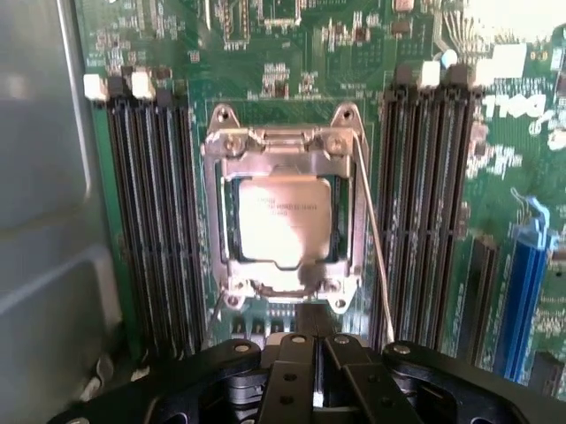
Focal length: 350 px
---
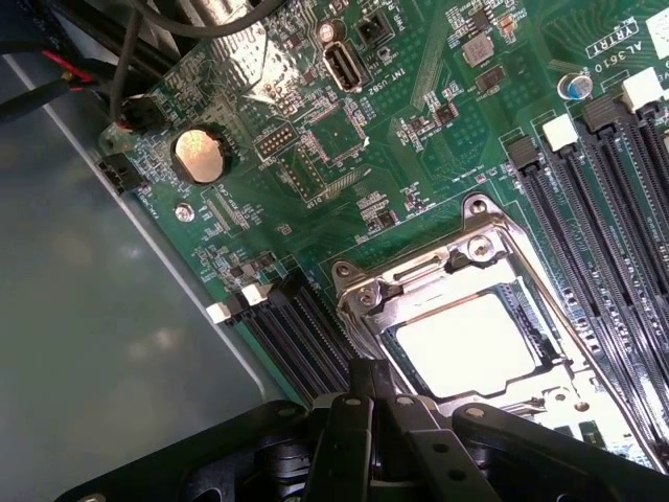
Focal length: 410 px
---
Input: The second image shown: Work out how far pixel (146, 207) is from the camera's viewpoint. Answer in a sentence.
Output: Pixel (146, 207) appears at a camera distance of 174 millimeters.
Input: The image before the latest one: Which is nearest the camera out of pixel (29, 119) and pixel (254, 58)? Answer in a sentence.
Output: Of pixel (29, 119) and pixel (254, 58), the shallower in depth is pixel (29, 119).
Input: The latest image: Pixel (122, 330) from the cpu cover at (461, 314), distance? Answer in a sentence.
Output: The distance from pixel (122, 330) to the cpu cover at (461, 314) is 122 millimeters.
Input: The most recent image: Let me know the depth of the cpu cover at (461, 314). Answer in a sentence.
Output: The distance between the lens and the cpu cover at (461, 314) is 150 millimeters.
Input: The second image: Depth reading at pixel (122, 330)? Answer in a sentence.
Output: In camera coordinates, pixel (122, 330) has a depth of 146 millimeters.
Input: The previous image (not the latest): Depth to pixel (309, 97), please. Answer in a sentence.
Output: Pixel (309, 97) appears at a camera distance of 153 millimeters.
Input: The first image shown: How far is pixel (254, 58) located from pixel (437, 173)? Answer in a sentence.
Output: The segment joining pixel (254, 58) and pixel (437, 173) has a length of 95 millimeters.
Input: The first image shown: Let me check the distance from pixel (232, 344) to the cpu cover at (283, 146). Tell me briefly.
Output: Straight-line distance, pixel (232, 344) to the cpu cover at (283, 146): 86 millimeters.
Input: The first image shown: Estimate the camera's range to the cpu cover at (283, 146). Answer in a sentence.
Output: From the lens, the cpu cover at (283, 146) is about 154 millimeters away.
